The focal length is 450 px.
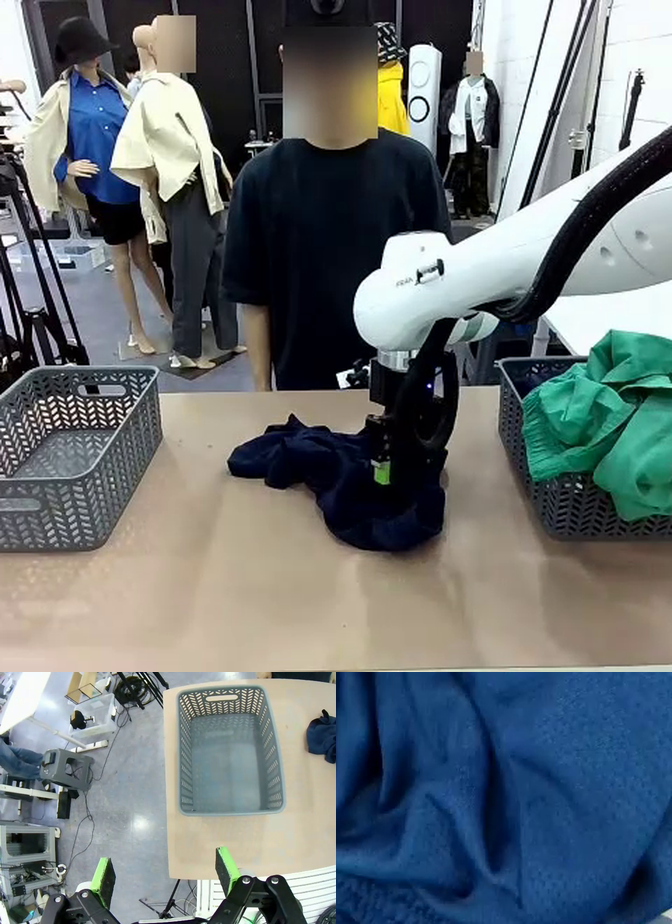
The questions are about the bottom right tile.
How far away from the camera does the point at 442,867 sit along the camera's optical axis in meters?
0.111

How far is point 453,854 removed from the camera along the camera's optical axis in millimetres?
111

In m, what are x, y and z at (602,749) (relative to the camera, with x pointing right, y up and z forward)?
(0.020, 0.010, 0.091)

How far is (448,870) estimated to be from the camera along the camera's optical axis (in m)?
0.111

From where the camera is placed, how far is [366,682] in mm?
110

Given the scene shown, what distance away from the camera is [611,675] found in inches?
3.49

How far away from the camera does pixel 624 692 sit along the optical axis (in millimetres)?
89

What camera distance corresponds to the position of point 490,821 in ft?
0.356

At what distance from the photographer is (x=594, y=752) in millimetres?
91

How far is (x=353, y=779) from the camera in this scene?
0.113 m
